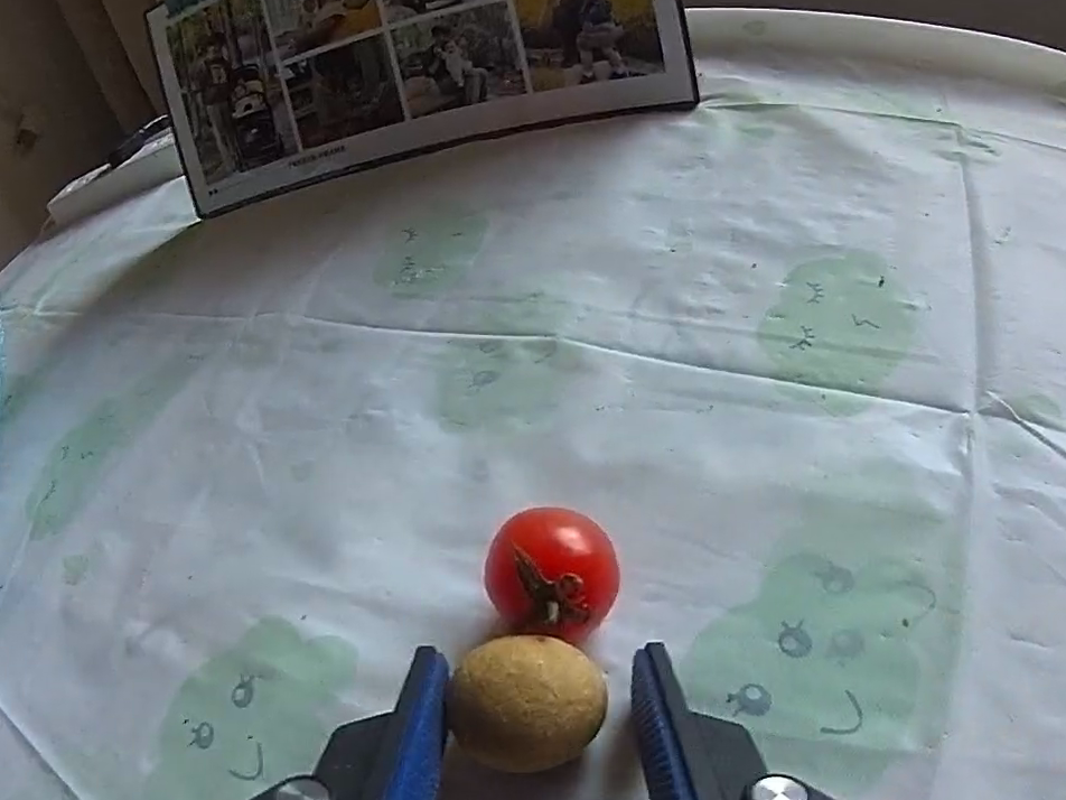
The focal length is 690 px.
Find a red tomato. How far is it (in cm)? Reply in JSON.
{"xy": [549, 566], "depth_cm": 12.5}
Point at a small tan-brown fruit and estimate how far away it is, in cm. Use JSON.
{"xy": [524, 703], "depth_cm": 10.9}
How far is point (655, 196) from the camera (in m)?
0.242
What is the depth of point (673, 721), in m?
0.095
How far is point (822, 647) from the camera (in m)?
0.124
